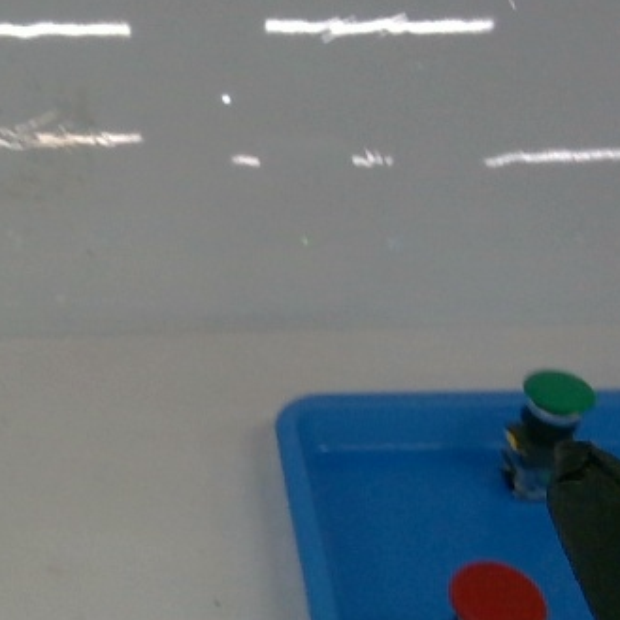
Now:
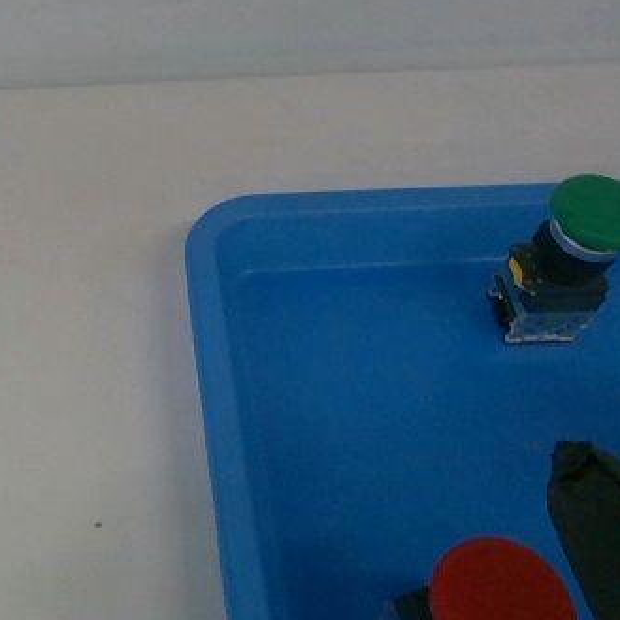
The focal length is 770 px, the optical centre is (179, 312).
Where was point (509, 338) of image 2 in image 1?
[517, 495]
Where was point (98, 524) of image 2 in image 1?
[218, 604]
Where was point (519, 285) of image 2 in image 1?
[515, 450]
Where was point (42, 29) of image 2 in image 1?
[168, 296]
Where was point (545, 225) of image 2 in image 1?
[526, 405]
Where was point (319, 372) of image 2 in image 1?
[376, 514]
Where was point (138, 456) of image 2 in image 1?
[245, 563]
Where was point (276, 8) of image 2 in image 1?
[333, 284]
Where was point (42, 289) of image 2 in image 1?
[172, 457]
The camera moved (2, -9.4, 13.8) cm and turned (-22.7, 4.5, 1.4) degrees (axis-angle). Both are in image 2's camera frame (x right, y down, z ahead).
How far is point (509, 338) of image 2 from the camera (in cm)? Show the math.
In image 1: (517, 495)
Lens distortion: small
Without the rotation = (517, 495) rotated by (22.7, -4.5, -1.4) degrees = (444, 177)
Parallax in y = 177 - 338 = -161 px
Pixels from centre = 177 - 312 = -135 px
Depth = (focal length * move down - pixels from centre * move ahead) / parallax = (770 * (-9.4) - (-135) * 13.8) / (-161) = (-7238 - (-1863)) / (-161) = -5375 / (-161) = 33.4 cm
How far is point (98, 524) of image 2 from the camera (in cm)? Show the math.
In image 1: (218, 604)
Lens distortion: small
Without the rotation = (218, 604) rotated by (22.7, -4.5, -1.4) degrees = (159, 286)
Parallax in y = 286 - 524 = -238 px
Pixels from centre = 286 - 312 = -26 px
Depth = (focal length * move down - pixels from centre * move ahead) / parallax = (770 * (-9.4) - (-26) * 13.8) / (-238) = (-7238 - (-358.8)) / (-238) = -6879.2 / (-238) = 28.9 cm
